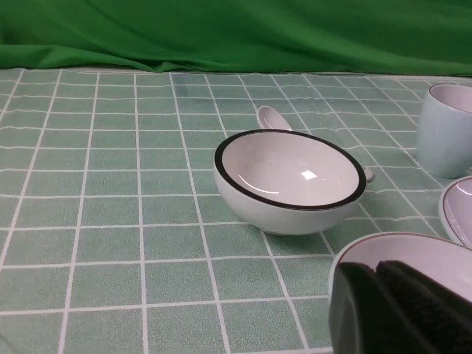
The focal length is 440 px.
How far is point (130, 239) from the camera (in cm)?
33.6
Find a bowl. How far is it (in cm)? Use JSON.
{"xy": [291, 180], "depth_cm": 37.1}
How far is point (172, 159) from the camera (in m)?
0.43
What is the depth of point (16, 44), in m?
0.59
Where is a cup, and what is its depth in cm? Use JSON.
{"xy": [465, 114], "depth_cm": 38.6}
